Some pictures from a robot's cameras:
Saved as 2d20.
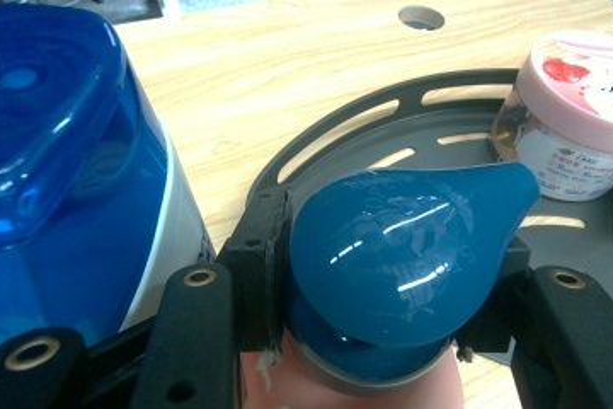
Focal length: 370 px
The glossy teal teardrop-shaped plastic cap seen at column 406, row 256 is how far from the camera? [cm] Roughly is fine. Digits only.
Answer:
7
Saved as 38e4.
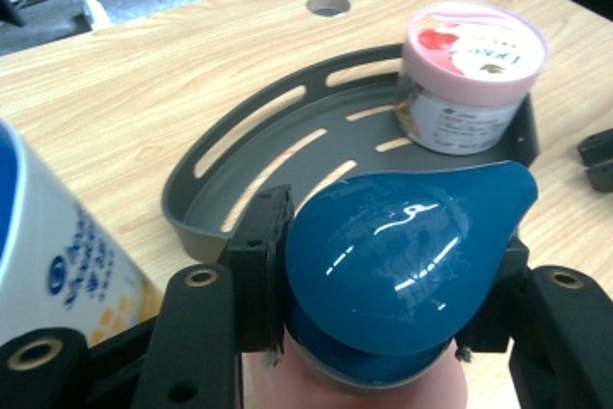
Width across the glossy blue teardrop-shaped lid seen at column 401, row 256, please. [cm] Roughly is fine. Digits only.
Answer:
4
